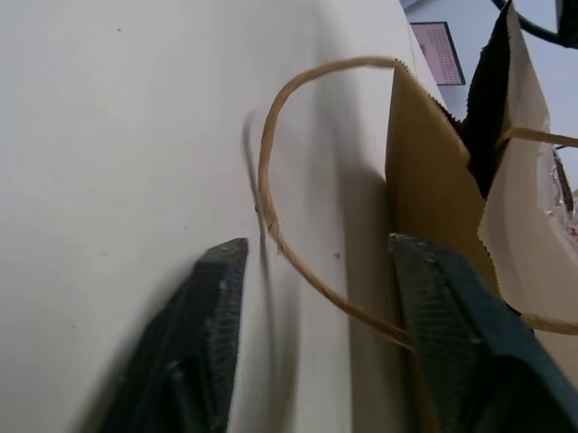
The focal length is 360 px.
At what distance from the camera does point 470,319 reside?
0.063 metres

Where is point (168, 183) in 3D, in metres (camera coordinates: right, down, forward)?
(-0.031, -0.009, 0.094)

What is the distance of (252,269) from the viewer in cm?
11.3

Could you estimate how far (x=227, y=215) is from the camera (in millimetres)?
110

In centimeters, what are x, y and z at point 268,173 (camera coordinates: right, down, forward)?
(-0.6, -1.6, 13.3)

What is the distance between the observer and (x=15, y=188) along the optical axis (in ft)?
0.219

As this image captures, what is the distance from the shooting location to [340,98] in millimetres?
223

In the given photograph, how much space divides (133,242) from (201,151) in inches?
1.53

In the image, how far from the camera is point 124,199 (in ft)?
0.273

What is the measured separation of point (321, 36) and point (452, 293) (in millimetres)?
201

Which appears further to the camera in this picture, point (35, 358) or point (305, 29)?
point (305, 29)

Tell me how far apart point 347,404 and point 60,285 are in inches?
4.42

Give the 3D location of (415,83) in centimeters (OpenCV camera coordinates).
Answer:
(6.8, -6.9, 18.2)

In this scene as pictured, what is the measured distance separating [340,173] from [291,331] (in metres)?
0.100

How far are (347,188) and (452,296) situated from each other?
13.1cm

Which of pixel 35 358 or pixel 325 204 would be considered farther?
pixel 325 204

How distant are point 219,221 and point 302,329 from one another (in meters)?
0.050

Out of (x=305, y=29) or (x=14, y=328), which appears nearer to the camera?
(x=14, y=328)

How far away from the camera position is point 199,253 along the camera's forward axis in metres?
0.094

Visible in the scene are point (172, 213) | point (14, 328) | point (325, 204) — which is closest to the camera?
point (14, 328)

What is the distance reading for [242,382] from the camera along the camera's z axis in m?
0.094

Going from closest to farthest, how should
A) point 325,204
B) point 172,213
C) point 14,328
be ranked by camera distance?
point 14,328 → point 172,213 → point 325,204

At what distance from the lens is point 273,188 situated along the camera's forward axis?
134mm
